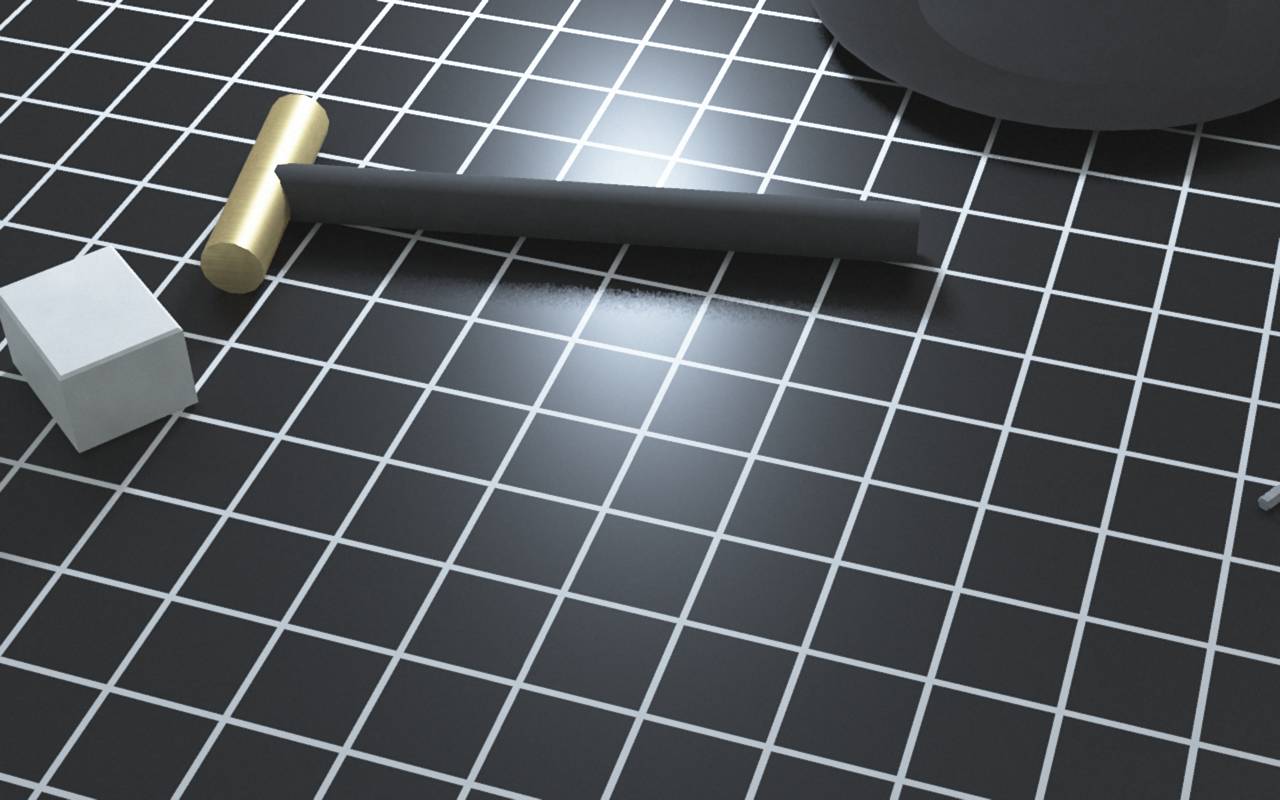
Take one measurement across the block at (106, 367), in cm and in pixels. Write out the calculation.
Actual span ≈ 7.4 cm
Edge pixels: (62, 264), (133, 429)
Span in pixels = sqrt((133 - 62)^2 + (429 - 264)^2) = 180 px
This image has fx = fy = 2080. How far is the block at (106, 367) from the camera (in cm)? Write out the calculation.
Depth = focal length * actual span / span in pixels = 2080 * 7.4 / 180 = 85.5 cm
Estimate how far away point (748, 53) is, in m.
1.00
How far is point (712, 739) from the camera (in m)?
0.69
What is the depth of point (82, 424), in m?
0.79
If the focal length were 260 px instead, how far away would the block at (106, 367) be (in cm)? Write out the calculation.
Depth = focal length * actual span / span in pixels = 260 * 7.4 / 180 = 10.7 cm
